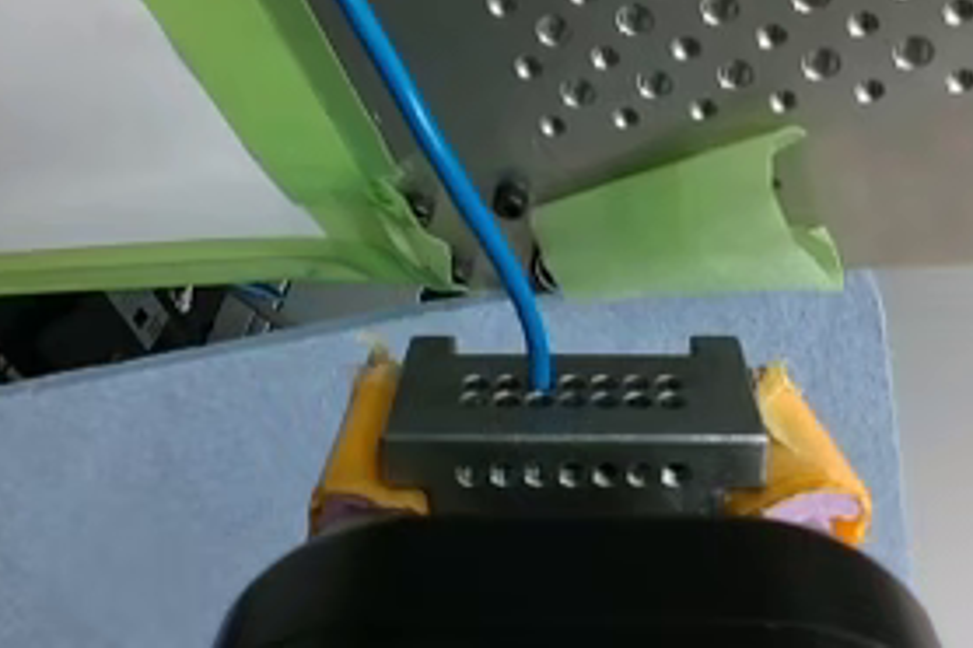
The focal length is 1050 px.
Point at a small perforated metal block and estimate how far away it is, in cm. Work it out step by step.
Position in the image: (635, 443)
Endpoints: (390, 425), (761, 425)
Apparent size = 761 − 390 = 371 px
Actual size ≈ 3.8 cm
Depth = focal length × actual size / apparent size = 1050 × 3.8 / 371 = 10.8 cm
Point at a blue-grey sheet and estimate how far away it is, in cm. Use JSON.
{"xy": [57, 513], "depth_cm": 40.7}
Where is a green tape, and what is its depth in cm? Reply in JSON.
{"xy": [680, 229], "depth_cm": 28.4}
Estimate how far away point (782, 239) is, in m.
0.27
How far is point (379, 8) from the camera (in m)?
0.26
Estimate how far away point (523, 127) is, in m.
0.28
